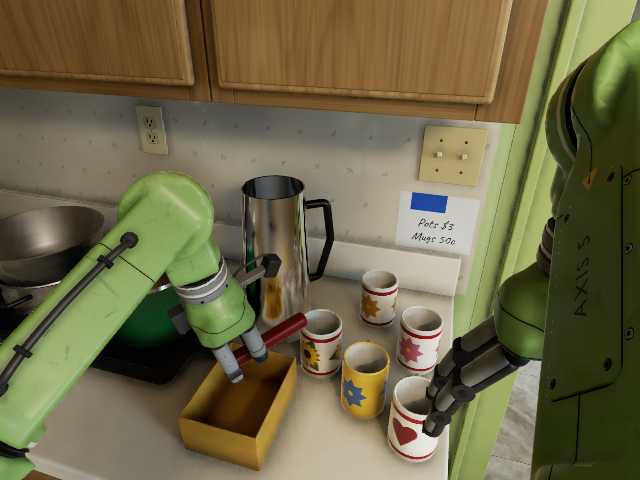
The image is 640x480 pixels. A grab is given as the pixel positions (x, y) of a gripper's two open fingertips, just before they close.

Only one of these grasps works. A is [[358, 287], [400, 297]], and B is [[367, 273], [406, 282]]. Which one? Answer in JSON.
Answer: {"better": "A", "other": "misses"}

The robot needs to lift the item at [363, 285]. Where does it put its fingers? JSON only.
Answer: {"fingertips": [[356, 289], [401, 294]]}

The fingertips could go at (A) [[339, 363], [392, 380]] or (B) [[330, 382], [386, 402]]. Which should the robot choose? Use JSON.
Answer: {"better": "A", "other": "slips"}

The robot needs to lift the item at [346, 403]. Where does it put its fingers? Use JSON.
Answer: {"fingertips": [[336, 368], [393, 375]]}

